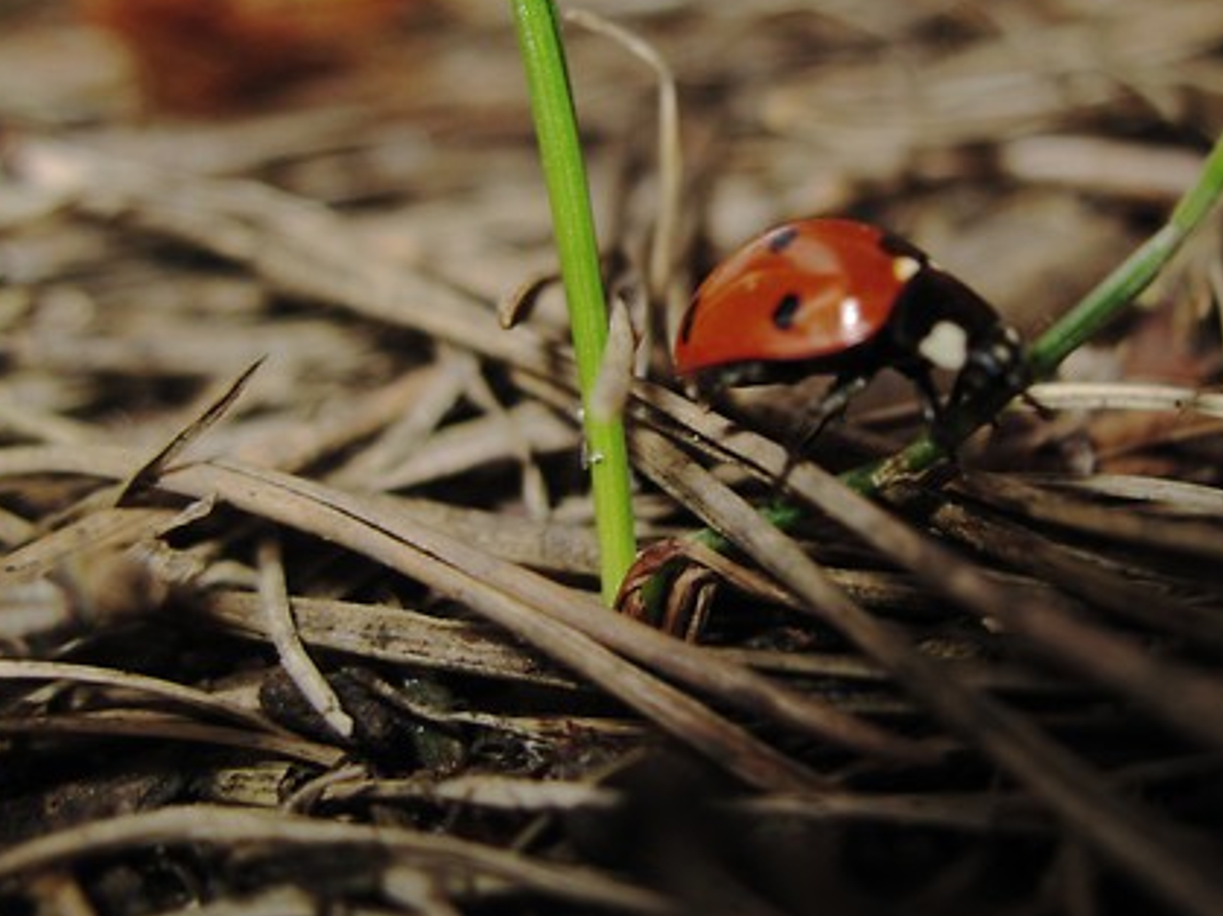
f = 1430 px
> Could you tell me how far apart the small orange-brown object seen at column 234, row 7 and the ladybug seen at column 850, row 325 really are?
roughly 0.031 metres
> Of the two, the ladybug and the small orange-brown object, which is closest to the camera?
The ladybug, it seems.
